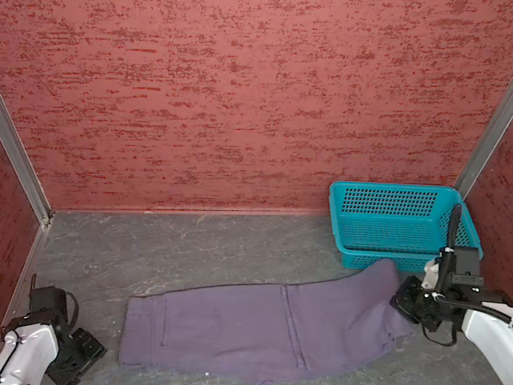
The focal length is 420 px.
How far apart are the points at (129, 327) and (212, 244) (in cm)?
33.2
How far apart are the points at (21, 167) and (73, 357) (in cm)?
61.6
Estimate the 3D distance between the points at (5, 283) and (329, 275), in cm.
83.3
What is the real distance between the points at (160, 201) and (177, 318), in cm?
39.7
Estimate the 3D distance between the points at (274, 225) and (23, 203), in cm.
70.9
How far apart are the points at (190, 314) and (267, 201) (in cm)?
43.9
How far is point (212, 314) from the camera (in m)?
1.011
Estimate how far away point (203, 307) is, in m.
1.017
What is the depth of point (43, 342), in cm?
59.9
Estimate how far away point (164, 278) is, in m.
1.094
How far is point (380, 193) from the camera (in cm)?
118.7
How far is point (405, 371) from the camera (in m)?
0.935
